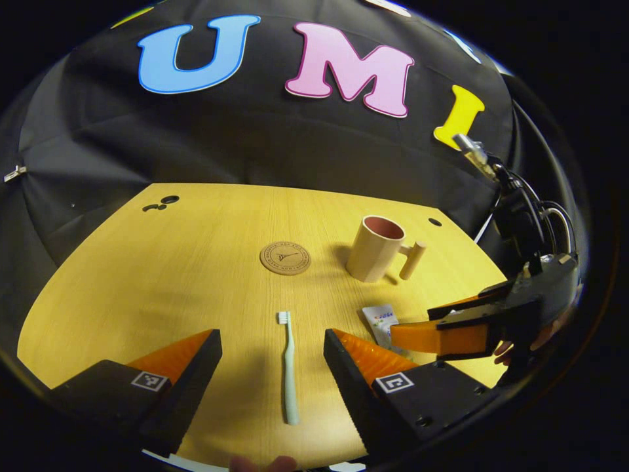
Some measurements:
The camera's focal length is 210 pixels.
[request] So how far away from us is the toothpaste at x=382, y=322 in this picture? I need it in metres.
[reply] 0.257 metres
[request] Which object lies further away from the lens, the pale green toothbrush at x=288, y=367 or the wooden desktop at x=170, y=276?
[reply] the wooden desktop
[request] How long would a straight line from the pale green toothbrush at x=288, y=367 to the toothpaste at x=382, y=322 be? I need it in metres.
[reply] 0.141 metres
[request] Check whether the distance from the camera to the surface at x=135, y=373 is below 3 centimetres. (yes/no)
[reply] no
